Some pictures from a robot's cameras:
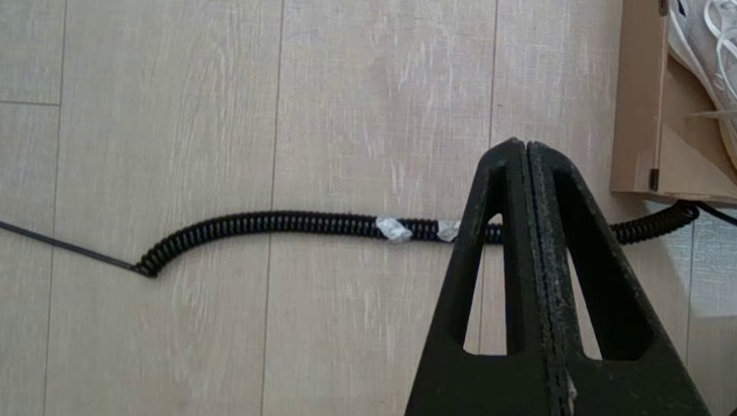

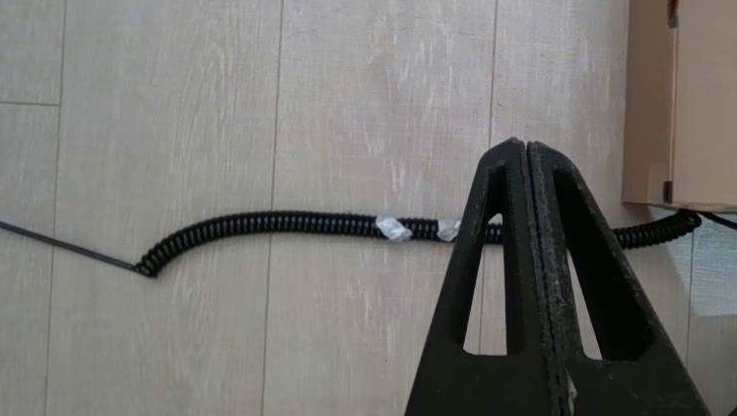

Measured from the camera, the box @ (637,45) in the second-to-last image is 56 cm away.
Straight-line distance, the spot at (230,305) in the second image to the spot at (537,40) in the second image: 40 cm.
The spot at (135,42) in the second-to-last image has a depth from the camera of 66 cm.
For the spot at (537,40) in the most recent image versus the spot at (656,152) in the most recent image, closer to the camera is the spot at (656,152) in the most recent image.
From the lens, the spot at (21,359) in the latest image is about 68 cm away.
